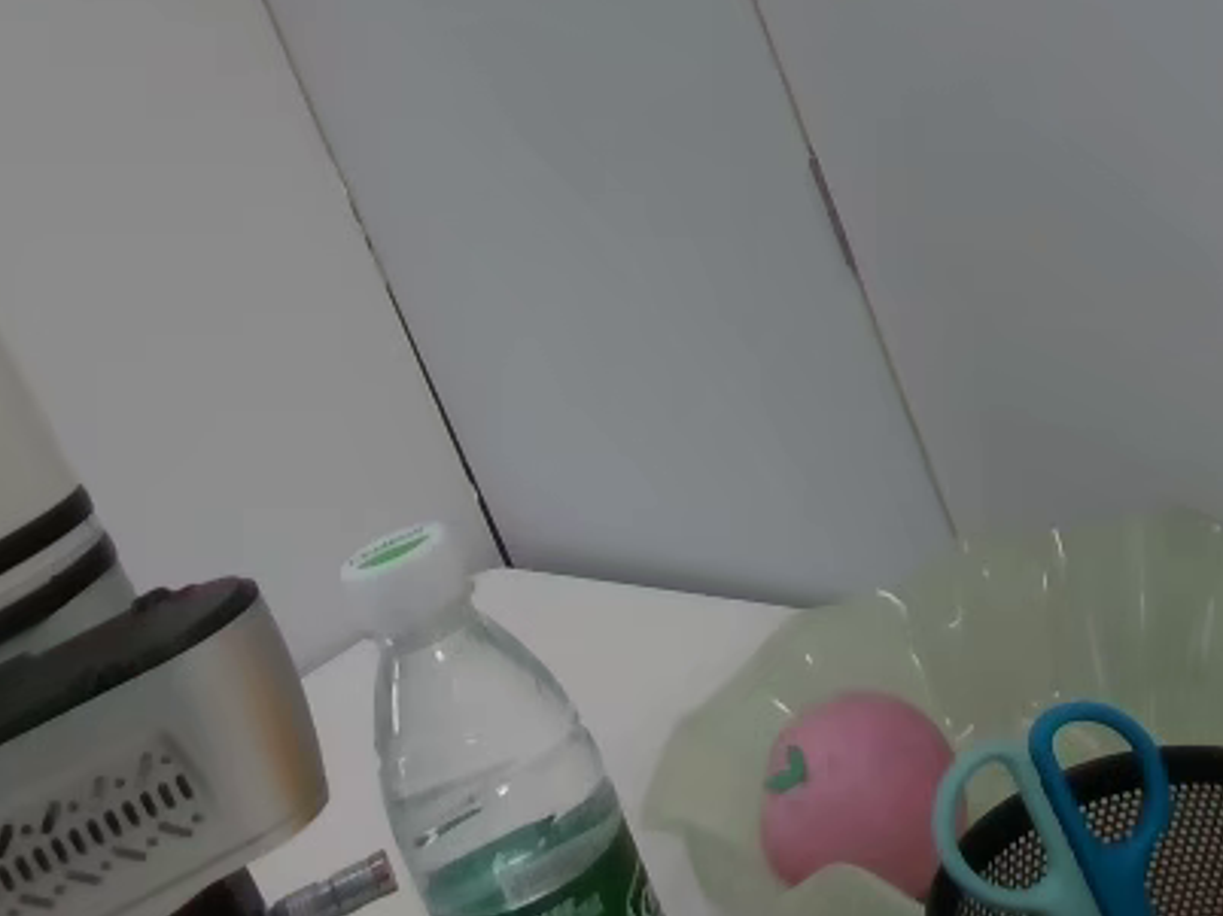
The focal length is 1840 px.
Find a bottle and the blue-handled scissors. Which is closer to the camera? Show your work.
Bottle: pixel (500, 798), depth: about 49.1 cm
Blue-handled scissors: pixel (1090, 896), depth: about 37.8 cm
Depths: 37.8 < 49.1
Closer: blue-handled scissors
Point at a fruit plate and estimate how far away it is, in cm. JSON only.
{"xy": [1175, 616], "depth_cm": 60.2}
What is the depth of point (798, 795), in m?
0.556
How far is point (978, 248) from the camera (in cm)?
64.0
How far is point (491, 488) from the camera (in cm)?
102.6
